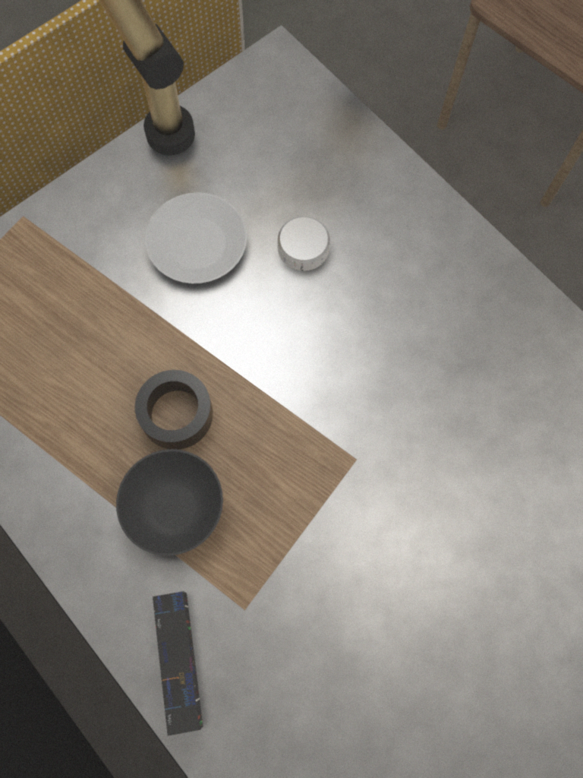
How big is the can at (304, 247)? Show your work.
True size ≈ 8.9 cm
Edges: (304, 216), (304, 270)
Apparent size = 270 - 216 = 54 px
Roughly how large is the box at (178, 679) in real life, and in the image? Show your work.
True size ≈ 17.7 cm
Edges: (168, 593), (185, 731)
Apparent size = √((185 - 168)² + (731 - 593)²) = 139 px
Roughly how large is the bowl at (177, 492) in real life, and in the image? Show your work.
True size ≈ 15.2 cm
Edges: (131, 540), (207, 463)
Apparent size = √((207 - 131)² + (540 - 463)²) = 108 px
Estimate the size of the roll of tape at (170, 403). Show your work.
True size ≈ 11.9 cm
Edges: (152, 376), (196, 442)
Apparent size = √((196 - 152)² + (442 - 376)²) = 79 px
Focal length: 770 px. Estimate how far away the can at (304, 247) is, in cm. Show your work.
Depth = focal length × true size / apparent size = 770 × 8.9 / 54 = 126.9 cm
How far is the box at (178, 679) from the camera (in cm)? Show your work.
Depth = focal length × true size / apparent size = 770 × 17.7 / 139 = 98.1 cm
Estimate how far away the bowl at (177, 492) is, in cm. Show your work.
Depth = focal length × true size / apparent size = 770 × 15.2 / 108 = 108.4 cm
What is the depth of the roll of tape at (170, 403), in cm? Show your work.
Depth = focal length × true size / apparent size = 770 × 11.9 / 79 = 116.0 cm
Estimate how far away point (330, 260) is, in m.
1.270
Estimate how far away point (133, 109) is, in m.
1.542
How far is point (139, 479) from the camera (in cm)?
113.0
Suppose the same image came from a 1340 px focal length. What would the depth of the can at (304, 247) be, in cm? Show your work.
Depth = focal length × true size / apparent size = 1340 × 8.9 / 54 = 220.9 cm
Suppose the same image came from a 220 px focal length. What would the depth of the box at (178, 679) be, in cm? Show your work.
Depth = focal length × true size / apparent size = 220 × 17.7 / 139 = 28.0 cm
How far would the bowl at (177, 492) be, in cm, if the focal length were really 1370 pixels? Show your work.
Depth = focal length × true size / apparent size = 1370 × 15.2 / 108 = 192.8 cm
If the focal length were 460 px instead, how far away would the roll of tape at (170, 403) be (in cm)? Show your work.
Depth = focal length × true size / apparent size = 460 × 11.9 / 79 = 69.3 cm
